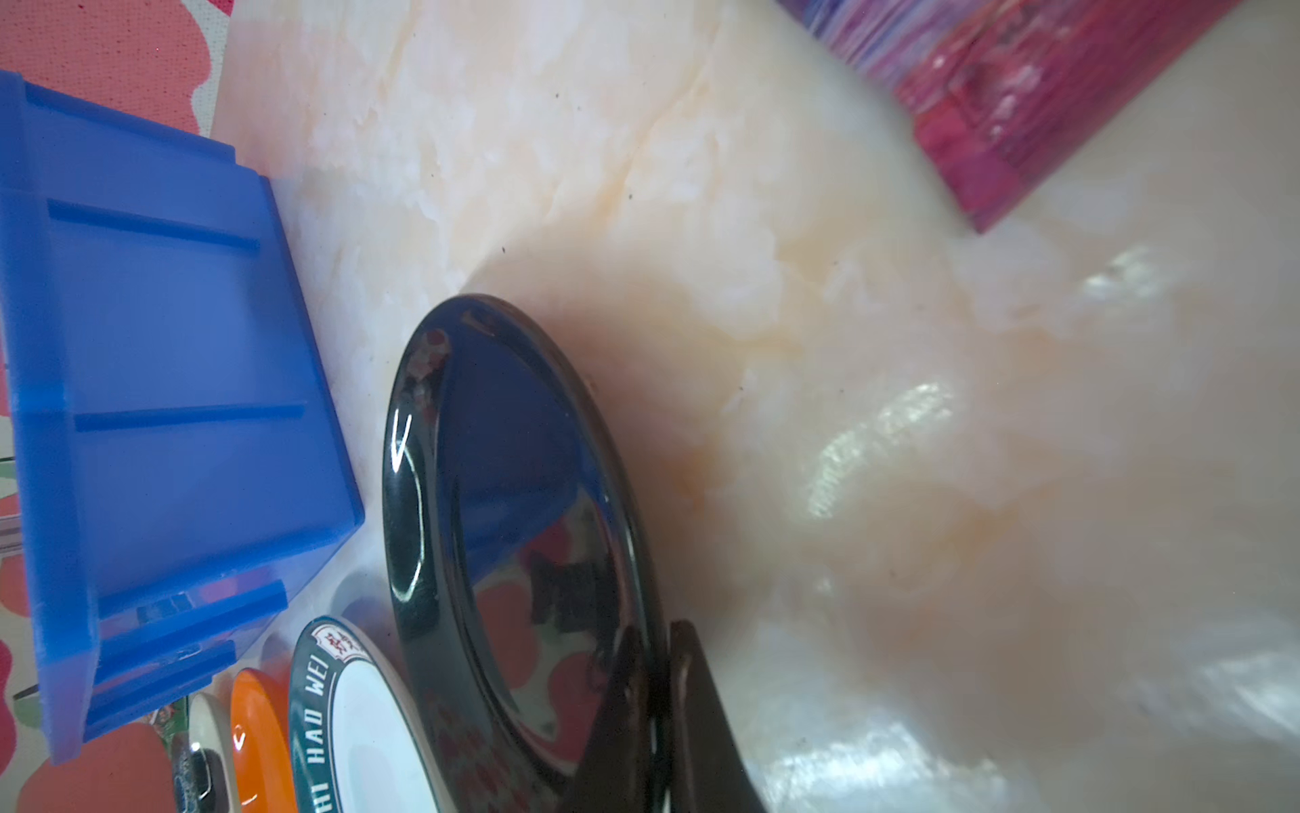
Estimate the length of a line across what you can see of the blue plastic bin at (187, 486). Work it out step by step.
Real size ≈ 34.6 cm
Opposite edges: (150, 122), (209, 680)
Size in pixels = √((209 - 150)² + (680 - 122)²) = 561 px
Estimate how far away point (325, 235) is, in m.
0.232
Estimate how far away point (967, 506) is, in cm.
8.2
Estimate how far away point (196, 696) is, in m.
0.418
